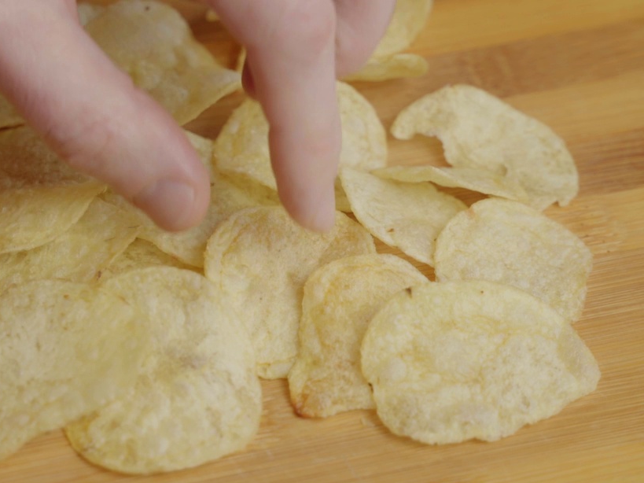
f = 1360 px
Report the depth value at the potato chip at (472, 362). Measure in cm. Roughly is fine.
32
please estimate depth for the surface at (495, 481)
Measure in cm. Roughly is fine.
31
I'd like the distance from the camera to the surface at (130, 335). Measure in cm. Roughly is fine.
32
